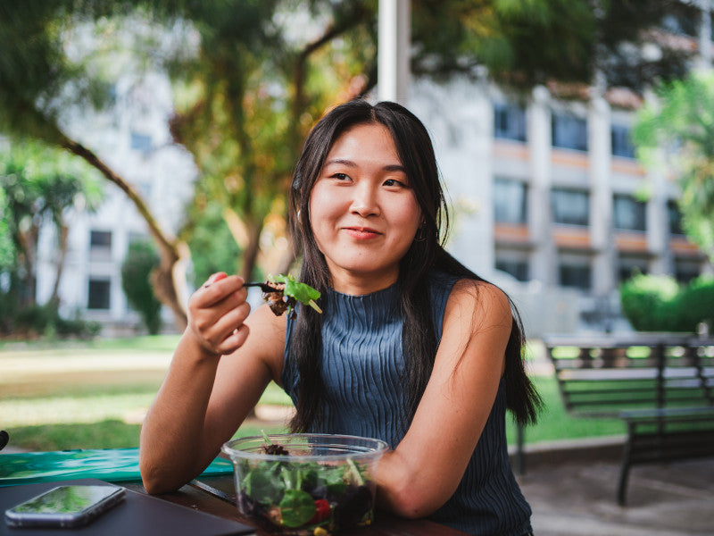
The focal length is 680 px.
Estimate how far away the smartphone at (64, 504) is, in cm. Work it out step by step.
Edges: (6, 510), (109, 509)
Real size parallel to the image plane ≈ 10.5 cm
Size in the image = √((109 − 6)² + (510 − 509)²) = 103 px
Depth = focal length × real size ÷ size in the image = 680 × 10.5 ÷ 103 = 69.3 cm
